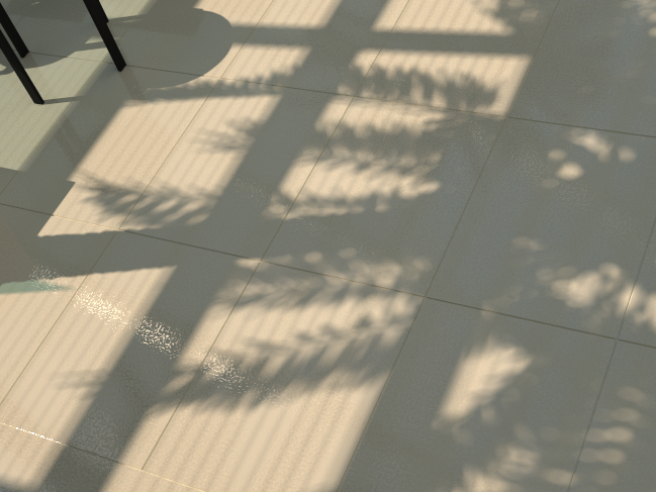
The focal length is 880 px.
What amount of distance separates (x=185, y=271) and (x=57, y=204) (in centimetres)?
95

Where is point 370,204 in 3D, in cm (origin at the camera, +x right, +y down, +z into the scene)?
(20, -19, 423)

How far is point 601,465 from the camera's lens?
3.13 m

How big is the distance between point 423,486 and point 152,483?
1104mm

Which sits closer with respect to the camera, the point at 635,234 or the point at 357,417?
the point at 357,417

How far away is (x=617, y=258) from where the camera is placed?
373cm

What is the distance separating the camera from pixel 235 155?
4661 millimetres

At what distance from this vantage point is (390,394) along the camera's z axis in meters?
3.52

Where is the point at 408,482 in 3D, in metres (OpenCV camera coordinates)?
(0.31, 0.89, 3.25)

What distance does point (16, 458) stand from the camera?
3709 mm

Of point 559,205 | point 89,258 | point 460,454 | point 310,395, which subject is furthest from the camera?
point 89,258

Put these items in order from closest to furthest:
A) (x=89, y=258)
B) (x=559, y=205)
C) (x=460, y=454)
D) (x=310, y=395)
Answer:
(x=460, y=454) → (x=310, y=395) → (x=559, y=205) → (x=89, y=258)

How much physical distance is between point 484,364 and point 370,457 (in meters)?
0.60

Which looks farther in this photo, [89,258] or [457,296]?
[89,258]

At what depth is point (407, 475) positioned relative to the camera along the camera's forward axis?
10.7ft

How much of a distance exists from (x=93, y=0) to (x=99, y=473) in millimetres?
2700

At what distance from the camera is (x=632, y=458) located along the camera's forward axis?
3.13 m

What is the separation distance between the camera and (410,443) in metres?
3.36

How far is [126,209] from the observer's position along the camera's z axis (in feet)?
15.0

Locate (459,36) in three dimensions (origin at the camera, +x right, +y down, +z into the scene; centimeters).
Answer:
(70, -110, 489)

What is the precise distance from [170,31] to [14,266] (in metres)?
1.81

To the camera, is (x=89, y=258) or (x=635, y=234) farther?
(x=89, y=258)

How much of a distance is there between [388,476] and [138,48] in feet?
10.6
